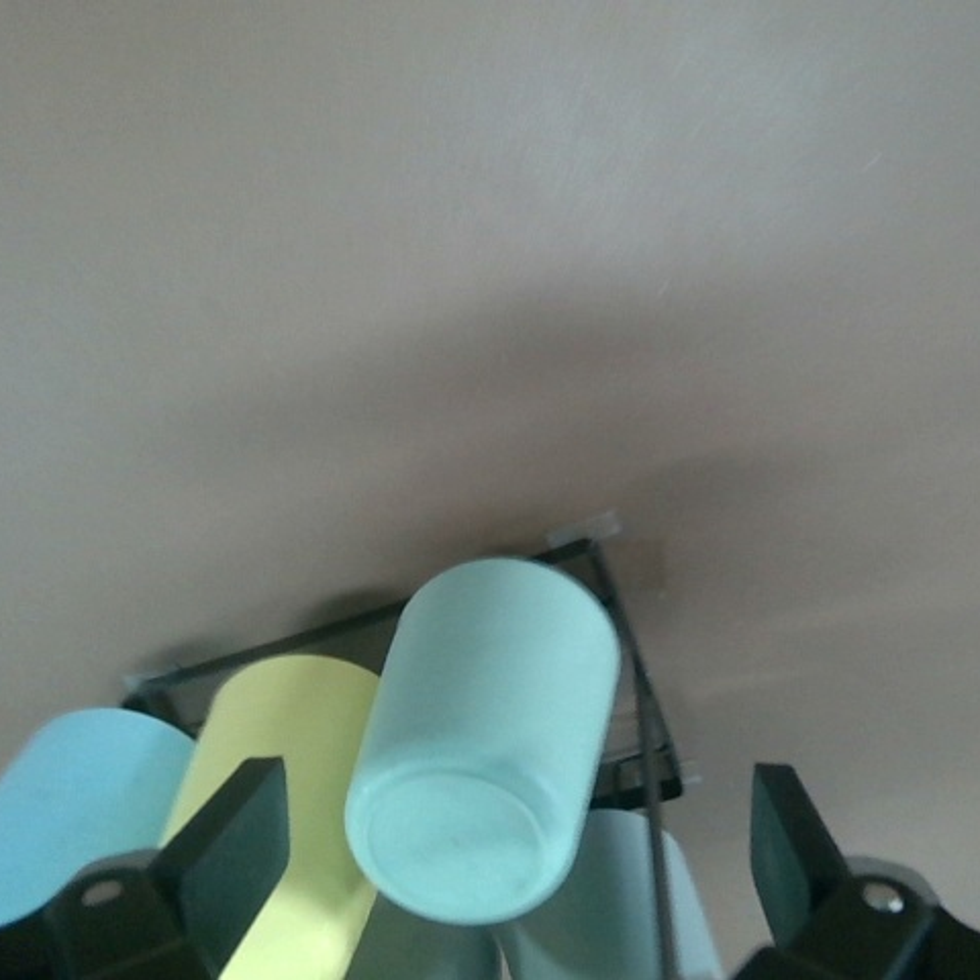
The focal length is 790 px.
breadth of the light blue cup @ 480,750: 6.1 cm
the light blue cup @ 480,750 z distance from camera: 18.9 cm
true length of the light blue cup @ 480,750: 10.0 cm
